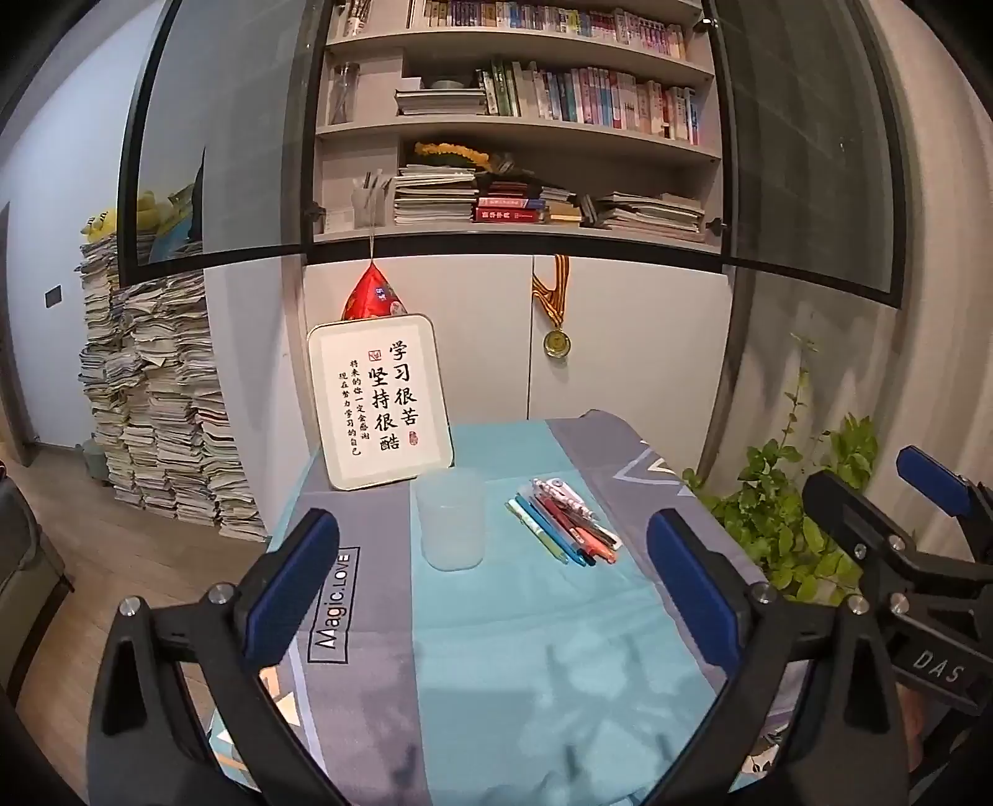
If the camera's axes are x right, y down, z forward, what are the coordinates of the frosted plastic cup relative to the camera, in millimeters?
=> (-57, 142, 367)
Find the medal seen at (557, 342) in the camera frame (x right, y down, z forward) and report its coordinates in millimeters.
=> (130, -139, 828)
